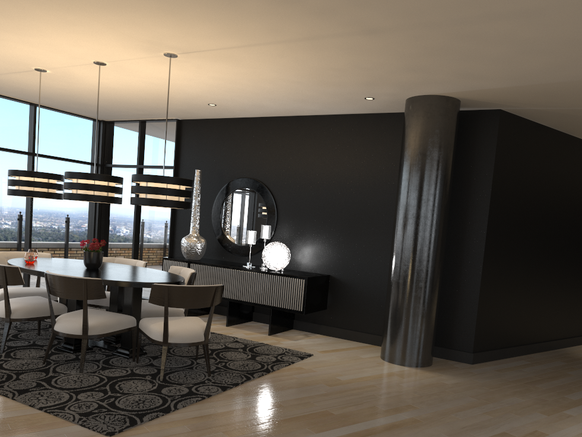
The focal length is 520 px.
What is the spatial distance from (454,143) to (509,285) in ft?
6.09

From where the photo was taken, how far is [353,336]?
20.6 ft

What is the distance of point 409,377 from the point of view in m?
4.89

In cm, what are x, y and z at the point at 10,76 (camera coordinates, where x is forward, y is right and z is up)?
(600, -312, 157)

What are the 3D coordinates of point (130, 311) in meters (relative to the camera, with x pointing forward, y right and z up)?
(4.76, -1.48, -0.85)

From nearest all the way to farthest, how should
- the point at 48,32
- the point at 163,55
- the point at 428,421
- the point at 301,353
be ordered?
the point at 428,421 → the point at 48,32 → the point at 163,55 → the point at 301,353

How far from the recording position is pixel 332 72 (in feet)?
15.9

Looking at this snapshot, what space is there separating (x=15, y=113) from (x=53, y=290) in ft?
13.4

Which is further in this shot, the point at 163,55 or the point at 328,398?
the point at 163,55

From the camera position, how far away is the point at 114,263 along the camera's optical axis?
5.69 m

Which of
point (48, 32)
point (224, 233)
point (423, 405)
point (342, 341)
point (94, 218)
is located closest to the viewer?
point (423, 405)

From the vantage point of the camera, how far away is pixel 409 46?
4.01 meters

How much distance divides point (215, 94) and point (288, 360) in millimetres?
3070

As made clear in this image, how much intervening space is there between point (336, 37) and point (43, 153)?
5.43m

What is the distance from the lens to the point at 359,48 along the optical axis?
415 centimetres

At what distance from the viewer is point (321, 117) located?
6.66 metres

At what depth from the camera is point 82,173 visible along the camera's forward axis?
4.88 meters

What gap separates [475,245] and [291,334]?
2.40 metres

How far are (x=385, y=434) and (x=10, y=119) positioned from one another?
651 centimetres

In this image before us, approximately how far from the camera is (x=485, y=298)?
5692 mm

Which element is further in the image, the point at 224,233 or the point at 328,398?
the point at 224,233

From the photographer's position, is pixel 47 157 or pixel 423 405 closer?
pixel 423 405

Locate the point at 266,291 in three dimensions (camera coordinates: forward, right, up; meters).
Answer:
(6.23, -0.29, -0.87)
